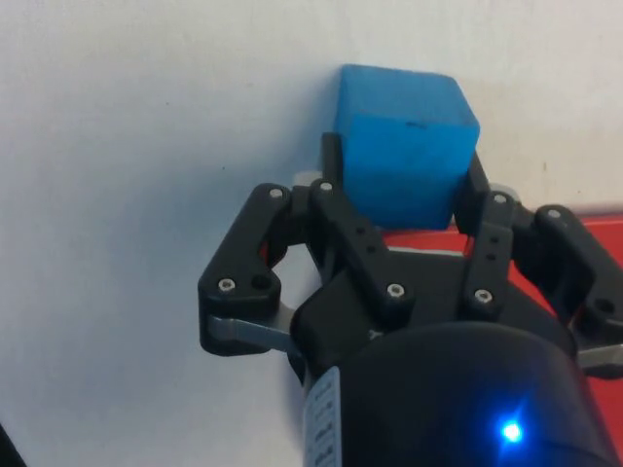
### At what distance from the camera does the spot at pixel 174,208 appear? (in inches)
about 11.7 inches

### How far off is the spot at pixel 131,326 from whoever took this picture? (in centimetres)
about 34.3 centimetres

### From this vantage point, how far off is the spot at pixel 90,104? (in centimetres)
about 25.9 centimetres

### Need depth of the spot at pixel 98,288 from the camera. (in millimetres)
about 324 millimetres

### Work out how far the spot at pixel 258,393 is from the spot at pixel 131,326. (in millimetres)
about 96 millimetres

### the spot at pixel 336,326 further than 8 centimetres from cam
yes

